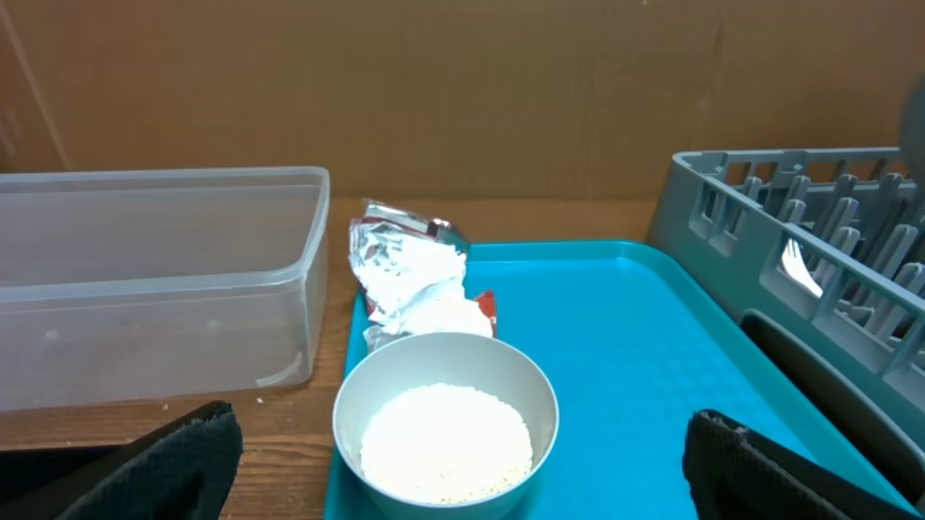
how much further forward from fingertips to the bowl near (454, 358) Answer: 17.4 cm along the approach axis.
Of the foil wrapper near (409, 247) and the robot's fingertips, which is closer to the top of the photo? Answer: The foil wrapper near (409, 247) is closer to the top edge than the robot's fingertips.
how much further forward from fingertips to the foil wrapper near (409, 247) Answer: 28.4 cm along the approach axis.
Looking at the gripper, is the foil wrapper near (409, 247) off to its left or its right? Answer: Left, no doubt.
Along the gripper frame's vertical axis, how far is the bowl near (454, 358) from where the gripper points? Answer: The up/down move of the end effector in its own frame that lines it up with the bowl near (454, 358) is 11.7 cm down.
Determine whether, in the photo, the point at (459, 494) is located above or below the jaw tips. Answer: The point at (459, 494) appears below the jaw tips in the photo.
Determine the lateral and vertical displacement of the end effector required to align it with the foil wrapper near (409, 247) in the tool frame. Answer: You'd move 4.6 cm to the left and 8.9 cm down.
